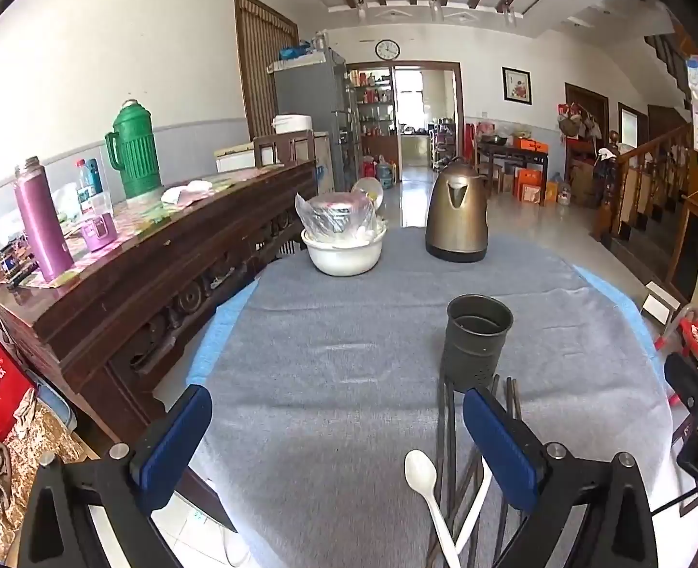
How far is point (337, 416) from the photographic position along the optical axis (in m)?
0.322

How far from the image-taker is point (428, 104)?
3933 mm

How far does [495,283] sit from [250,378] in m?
0.494

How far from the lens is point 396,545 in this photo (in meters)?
0.184

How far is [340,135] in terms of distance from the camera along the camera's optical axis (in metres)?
2.793

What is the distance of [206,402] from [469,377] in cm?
30.9

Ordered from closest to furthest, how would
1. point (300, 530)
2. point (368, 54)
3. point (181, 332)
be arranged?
point (300, 530), point (181, 332), point (368, 54)

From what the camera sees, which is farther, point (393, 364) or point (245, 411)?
point (393, 364)

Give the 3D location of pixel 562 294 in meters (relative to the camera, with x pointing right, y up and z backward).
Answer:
(0.448, -0.014, -0.505)

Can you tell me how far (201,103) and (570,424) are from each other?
2.388 metres

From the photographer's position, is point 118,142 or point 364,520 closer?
point 364,520

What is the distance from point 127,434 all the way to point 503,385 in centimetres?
54.5

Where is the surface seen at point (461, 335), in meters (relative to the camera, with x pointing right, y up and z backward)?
(0.124, -0.055, -0.305)

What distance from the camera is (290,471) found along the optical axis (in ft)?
0.852

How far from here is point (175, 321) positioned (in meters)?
0.446

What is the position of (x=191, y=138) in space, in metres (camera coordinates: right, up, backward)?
(-1.033, 0.992, -1.610)

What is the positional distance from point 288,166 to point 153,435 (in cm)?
92.2

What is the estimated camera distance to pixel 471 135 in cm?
374.7

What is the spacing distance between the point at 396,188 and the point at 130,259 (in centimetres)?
403.6

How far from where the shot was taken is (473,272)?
60.5 cm

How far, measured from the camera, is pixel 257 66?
2201 millimetres

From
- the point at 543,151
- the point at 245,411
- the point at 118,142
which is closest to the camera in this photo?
the point at 245,411

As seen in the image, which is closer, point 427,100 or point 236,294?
point 236,294
